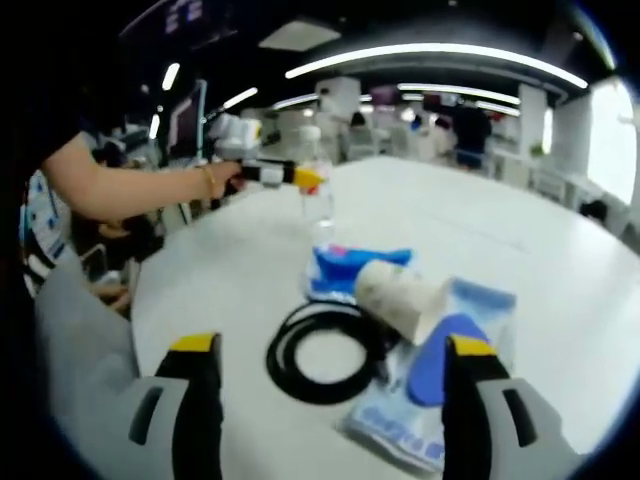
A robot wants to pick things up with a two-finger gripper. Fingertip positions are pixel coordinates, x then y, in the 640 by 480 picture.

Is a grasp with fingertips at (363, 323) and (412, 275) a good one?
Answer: Yes

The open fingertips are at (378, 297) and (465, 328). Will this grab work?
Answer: No

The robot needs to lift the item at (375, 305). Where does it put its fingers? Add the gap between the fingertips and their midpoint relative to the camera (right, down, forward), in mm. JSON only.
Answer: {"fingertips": [[399, 347], [451, 290]], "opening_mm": 86, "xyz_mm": [89, 65, 168]}

